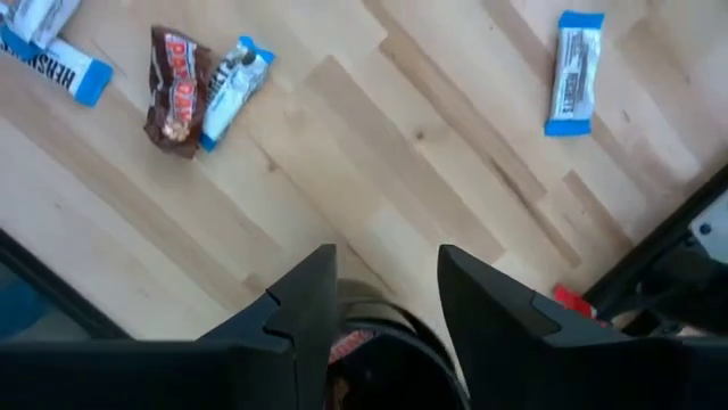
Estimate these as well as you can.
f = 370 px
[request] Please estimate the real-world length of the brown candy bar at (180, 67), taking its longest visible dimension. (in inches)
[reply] 3.2 inches
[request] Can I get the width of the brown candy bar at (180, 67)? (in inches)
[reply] 1.5 inches
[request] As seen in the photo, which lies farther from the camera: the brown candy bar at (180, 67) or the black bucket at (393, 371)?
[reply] the black bucket
